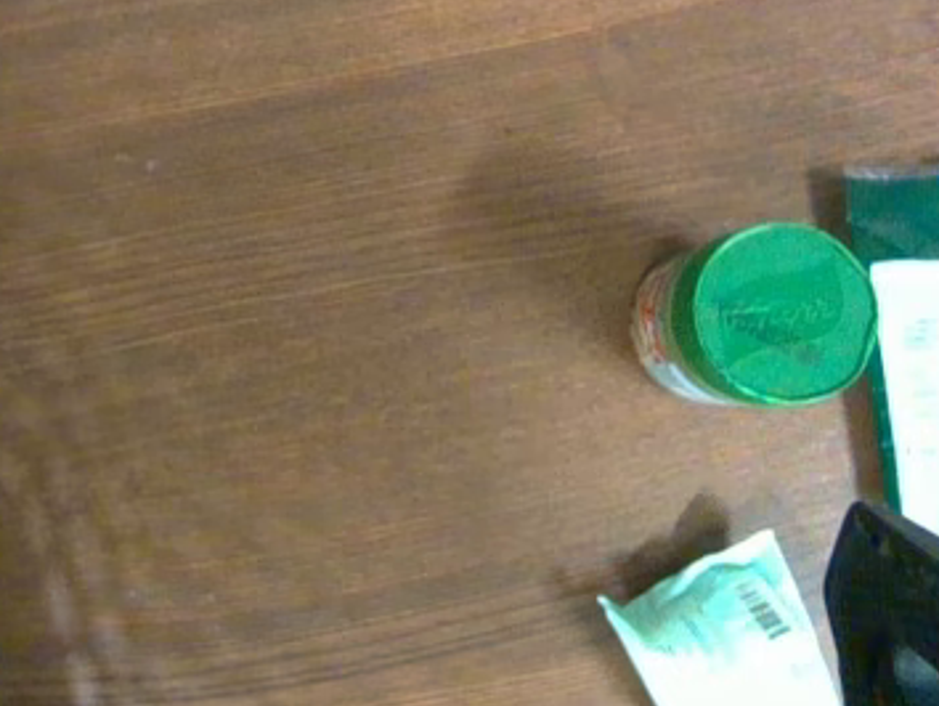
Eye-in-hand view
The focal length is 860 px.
- Which side of the barcode is its near side to the gripper, right or left, as the camera sees it? Format: JSON
- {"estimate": "left"}
- From the camera's perspective, should a hand pushing the barcode sideways away from the gripper start on its left or right side? Format: JSON
- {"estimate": "left"}
- Would the centre of the photo get closer to the pale green printed packet seen at [717, 630] if the pale green printed packet seen at [717, 630] were nudged slightly rightward? Format: JSON
- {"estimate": "no"}
- Gust hitting the pale green printed packet seen at [717, 630] on its centre-facing side: would it move right or left in the photo? Format: JSON
- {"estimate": "right"}
